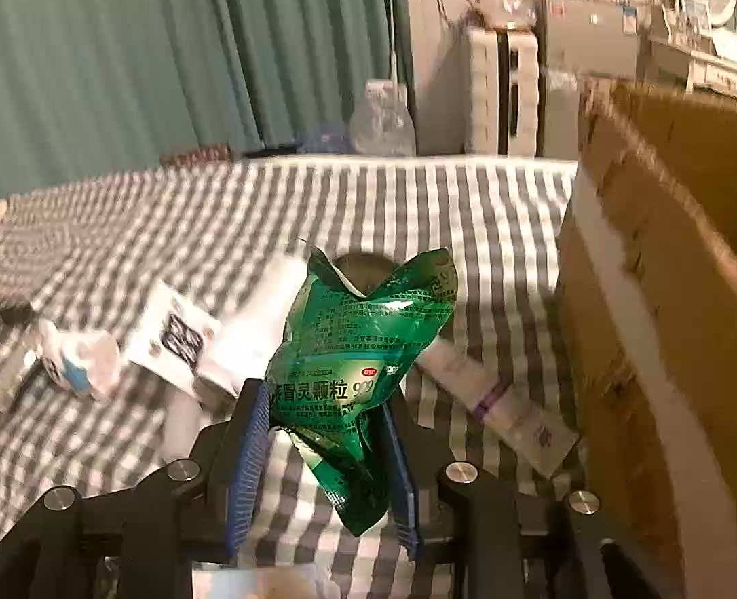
How far apart are the black-and-white card seen at (x=177, y=334) and the dark round lid seen at (x=364, y=263) in real space, point to point?
[a] 64 millimetres [b] 119 millimetres [c] 415 millimetres [d] 222 millimetres
b
How far apart are the white tube seen at (x=499, y=406) and the green medicine bag seen at (x=357, y=365) in real space, point to point?
[a] 276 millimetres [b] 68 millimetres [c] 137 millimetres
c
How far apart are point (x=535, y=20) and point (x=435, y=209) in real space, point to point?
[a] 1361 millimetres [b] 2675 millimetres
a
How far apart are point (x=228, y=87) and point (x=24, y=95) in real space, point to point?
[a] 716 millimetres [b] 420 millimetres [c] 2082 millimetres [d] 1221 millimetres
d
How far apart are point (x=78, y=130) and point (x=220, y=376) in real space, point to point?
[a] 3692 millimetres [b] 2064 millimetres [c] 1154 millimetres
c
Please tell me the depth of the white tube seen at (x=499, y=406) as seen from the camera.
[a] 439 millimetres [b] 215 millimetres [c] 1842 millimetres [d] 900 millimetres
b
Is the green medicine bag seen at (x=357, y=365) at less than 50 millimetres from the camera?
[a] No [b] Yes
a
What's the depth to point (x=228, y=87)?
[a] 3582 millimetres [b] 1783 millimetres
b
